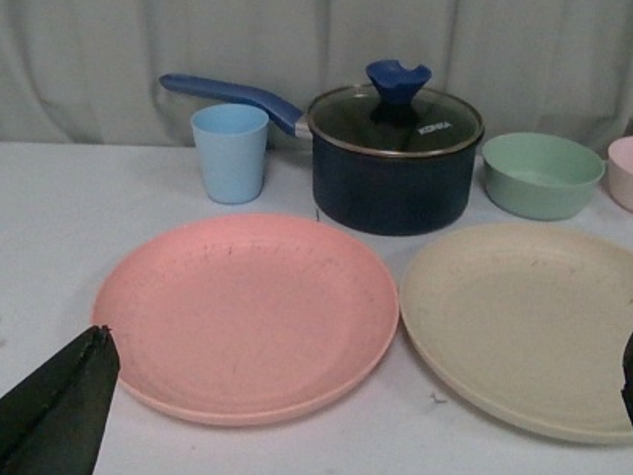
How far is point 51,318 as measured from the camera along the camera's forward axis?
0.494 meters

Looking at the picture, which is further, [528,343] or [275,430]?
[528,343]

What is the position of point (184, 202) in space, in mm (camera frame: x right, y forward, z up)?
(-136, 640, 37)

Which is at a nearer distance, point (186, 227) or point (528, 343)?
point (528, 343)

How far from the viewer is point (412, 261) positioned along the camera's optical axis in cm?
51.1

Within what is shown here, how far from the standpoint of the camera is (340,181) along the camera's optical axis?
0.580 meters

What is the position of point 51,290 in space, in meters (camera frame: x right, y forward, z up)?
(-0.223, 0.522, -0.044)

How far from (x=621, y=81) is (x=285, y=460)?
536 mm

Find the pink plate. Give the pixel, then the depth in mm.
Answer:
(248, 312), 492 mm

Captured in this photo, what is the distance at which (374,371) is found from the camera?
17.67 inches

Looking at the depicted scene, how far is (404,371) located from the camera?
0.449 meters

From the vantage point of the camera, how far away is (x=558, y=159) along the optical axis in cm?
67.3

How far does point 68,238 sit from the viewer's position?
0.585 meters

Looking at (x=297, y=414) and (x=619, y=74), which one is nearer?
(x=297, y=414)

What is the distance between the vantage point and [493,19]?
615 mm

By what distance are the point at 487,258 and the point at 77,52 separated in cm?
47.1

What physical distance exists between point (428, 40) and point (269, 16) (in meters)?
0.165

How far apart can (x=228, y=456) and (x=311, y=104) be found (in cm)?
35.9
